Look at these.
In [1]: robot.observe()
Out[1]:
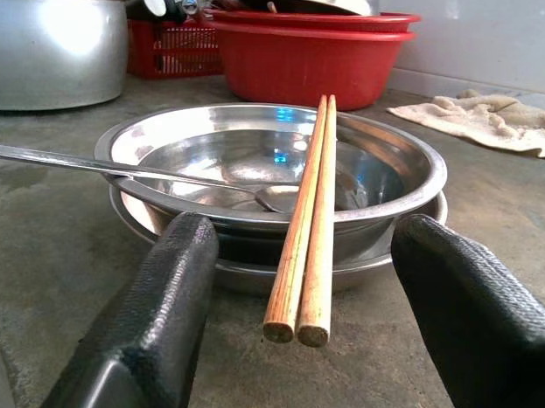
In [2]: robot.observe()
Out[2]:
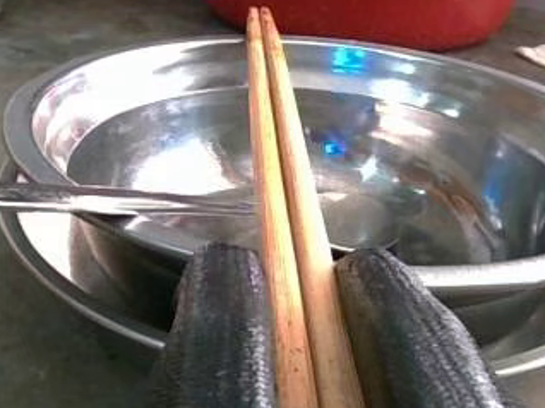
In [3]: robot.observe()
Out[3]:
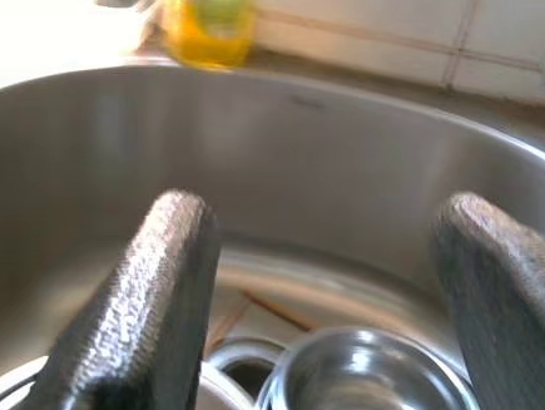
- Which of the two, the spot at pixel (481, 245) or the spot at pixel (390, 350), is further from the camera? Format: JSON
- {"value": "spot at pixel (390, 350)"}
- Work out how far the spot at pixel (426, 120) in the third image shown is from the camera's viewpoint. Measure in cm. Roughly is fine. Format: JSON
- {"value_cm": 41}
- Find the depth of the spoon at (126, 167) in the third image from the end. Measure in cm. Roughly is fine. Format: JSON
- {"value_cm": 14}
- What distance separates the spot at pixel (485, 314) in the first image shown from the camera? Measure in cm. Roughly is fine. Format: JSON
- {"value_cm": 6}
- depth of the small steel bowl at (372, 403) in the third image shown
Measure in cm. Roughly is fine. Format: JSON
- {"value_cm": 39}
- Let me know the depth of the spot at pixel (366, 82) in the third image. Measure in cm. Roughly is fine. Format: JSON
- {"value_cm": 45}
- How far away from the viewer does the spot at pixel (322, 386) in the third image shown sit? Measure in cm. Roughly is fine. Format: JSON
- {"value_cm": 39}
